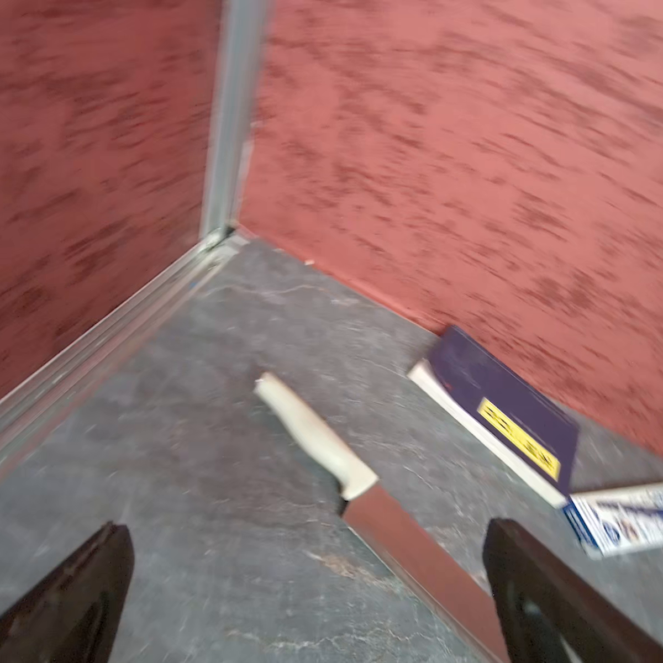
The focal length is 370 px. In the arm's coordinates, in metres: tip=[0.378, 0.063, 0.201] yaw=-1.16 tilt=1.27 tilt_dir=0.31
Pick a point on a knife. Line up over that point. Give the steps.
Knife: at (376, 519)
Spot straight below the gripper: (209, 643)
Error right in the image ~ 0.119 m
Error up in the image ~ 0.078 m
Image right, in the arm's axes = (cos(yaw), sin(yaw)) = (cos(-1.16), sin(-1.16)) = (0.399, -0.917)
Image up, in the arm's axes = (-sin(yaw), cos(yaw)) = (0.917, 0.399)
Move = error right * image right + error up * image up = 0.119 * (0.399, -0.917) + 0.078 * (0.917, 0.399) = (0.119, -0.078) m
Goal = tip + move = (0.378, 0.063) + (0.119, -0.078) = (0.497, -0.015) m
Distance to move = sqrt(0.119**2 + (-0.078)**2) = 0.142 m
Lined up before the move (within 0.02 m)? 0.142 >= 0.02, so no
